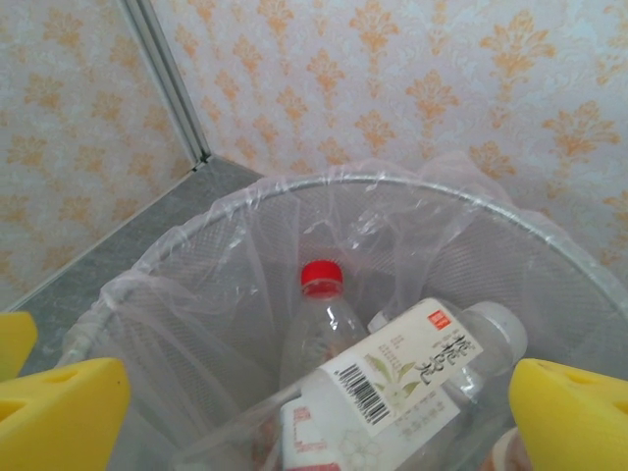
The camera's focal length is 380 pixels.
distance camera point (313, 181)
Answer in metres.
Estimated at 0.245 metres.
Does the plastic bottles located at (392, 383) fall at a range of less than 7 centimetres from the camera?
no
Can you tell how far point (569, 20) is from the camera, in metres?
It's about 0.290 metres away.
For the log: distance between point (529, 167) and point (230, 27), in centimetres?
Just about 42.8 centimetres.
